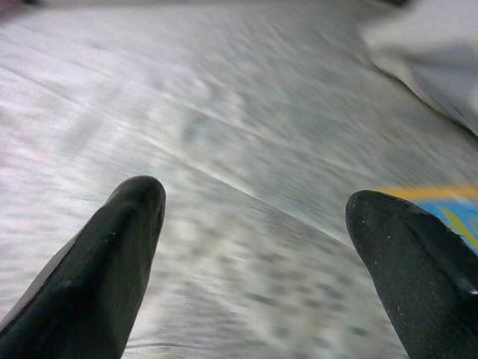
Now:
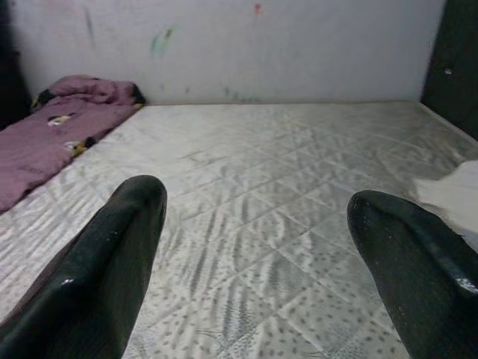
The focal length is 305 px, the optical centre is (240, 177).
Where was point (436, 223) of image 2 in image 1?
on the gripper
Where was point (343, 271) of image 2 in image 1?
[285, 112]
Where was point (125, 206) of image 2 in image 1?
on the gripper
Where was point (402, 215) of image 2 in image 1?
on the gripper
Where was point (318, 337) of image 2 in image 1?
[249, 178]
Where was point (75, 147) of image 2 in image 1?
out of view
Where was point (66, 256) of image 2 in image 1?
on the gripper
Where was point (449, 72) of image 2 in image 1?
out of view
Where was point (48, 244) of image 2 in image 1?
out of view
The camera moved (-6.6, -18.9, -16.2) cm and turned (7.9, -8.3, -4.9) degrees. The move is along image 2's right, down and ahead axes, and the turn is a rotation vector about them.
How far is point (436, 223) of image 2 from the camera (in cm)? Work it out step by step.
In image 1: it moves with the camera, so can't triangulate
Depth ≈ 7.2 cm
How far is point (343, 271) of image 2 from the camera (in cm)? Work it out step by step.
In image 1: (285, 112)
Lens distortion: small
With the camera's turn undone = (285, 112) rotated by (-7.9, 8.3, 4.9) degrees = (334, 160)
Disparity in y = 160 - 271 = -111 px
Pixels from centre = 160 - 177 = -17 px
Depth = (focal length * move down - pixels from centre * move ahead) / disparity = (305 * (-18.9) - (-17) * (-16.2)) / (-111) = (-5764.5 - 275.4) / (-111) = -6039.9 / (-111) = 54.4 cm
